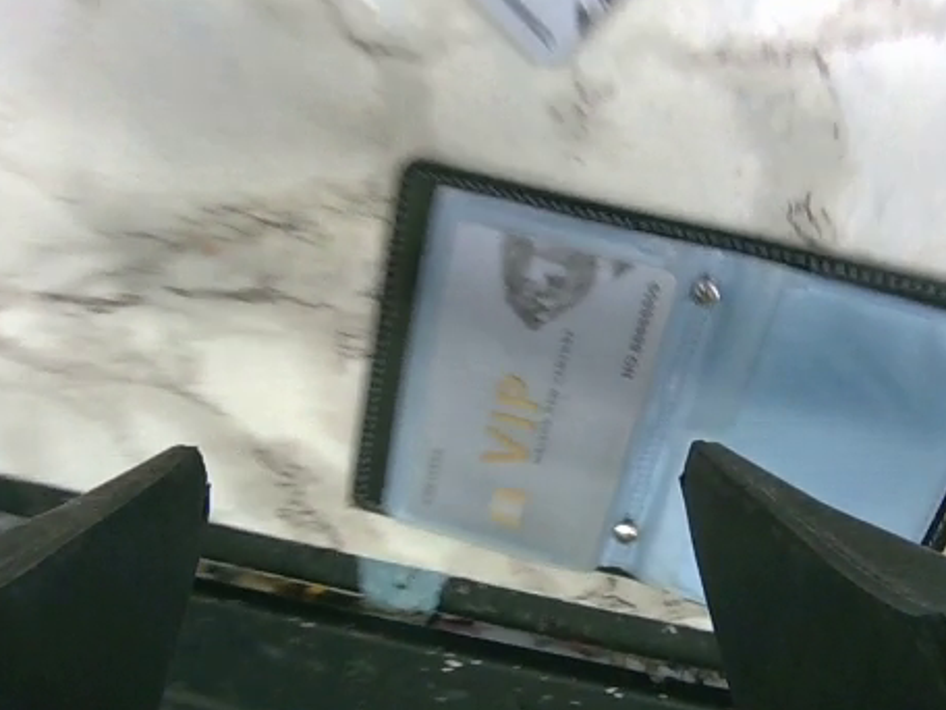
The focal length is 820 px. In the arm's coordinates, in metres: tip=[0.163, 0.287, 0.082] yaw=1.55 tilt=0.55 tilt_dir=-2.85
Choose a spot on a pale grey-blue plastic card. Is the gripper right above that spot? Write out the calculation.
Pale grey-blue plastic card: at (579, 349)
Where the gripper would land: (498, 351)
Offset right in the picture ≈ 0.020 m
Offset up in the picture ≈ 0.001 m
Picture right, in the arm's axes = (cos(yaw), sin(yaw)) = (cos(1.55), sin(1.55)) = (0.021, 1.000)
Picture up, in the arm's axes = (-sin(yaw), cos(yaw)) = (-1.000, 0.021)
Move = offset right · picture right + offset up · picture up = 0.020 · (0.021, 1.000) + 0.001 · (-1.000, 0.021) = (-0.001, 0.020) m
New position = tip + move = (0.163, 0.287) + (-0.001, 0.020) = (0.162, 0.307) m
Length of the move = √((-0.001)² + 0.020²) = 0.02002 m
Lined up (within 0.02 m)? 0.02002 ≥ 0.02, so no
